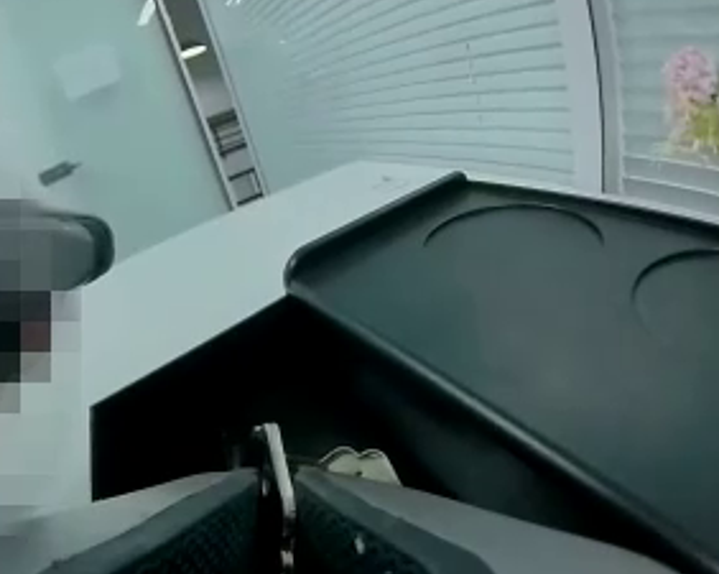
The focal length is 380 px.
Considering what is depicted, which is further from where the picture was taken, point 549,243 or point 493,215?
point 493,215

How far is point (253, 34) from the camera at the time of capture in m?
0.868

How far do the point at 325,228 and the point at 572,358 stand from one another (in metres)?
0.373

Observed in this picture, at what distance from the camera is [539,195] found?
8.66 inches

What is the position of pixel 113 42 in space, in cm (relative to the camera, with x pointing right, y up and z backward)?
(-113.2, 121.8, -141.6)

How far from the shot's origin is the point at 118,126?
153.7cm

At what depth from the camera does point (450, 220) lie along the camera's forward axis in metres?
0.219

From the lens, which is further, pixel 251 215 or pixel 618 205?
pixel 251 215

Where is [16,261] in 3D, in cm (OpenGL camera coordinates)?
(-11.0, 0.8, -9.3)

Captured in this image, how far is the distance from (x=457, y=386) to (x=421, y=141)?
541mm

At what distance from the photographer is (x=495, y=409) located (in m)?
0.113

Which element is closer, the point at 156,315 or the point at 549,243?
the point at 549,243

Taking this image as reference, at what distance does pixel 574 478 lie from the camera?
9.0 centimetres

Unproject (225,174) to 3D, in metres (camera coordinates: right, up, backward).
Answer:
(-0.707, 0.617, -1.944)

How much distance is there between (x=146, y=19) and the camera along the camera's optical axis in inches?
58.26

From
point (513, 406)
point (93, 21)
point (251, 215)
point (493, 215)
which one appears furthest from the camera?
point (93, 21)

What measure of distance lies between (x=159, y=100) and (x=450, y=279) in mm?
2006

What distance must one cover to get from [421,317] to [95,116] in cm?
199.6

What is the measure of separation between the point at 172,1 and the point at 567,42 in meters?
2.047

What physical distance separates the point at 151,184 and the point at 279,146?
105.6 cm

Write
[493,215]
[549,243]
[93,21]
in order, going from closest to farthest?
1. [549,243]
2. [493,215]
3. [93,21]

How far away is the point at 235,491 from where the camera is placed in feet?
0.295

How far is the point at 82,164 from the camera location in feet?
4.833
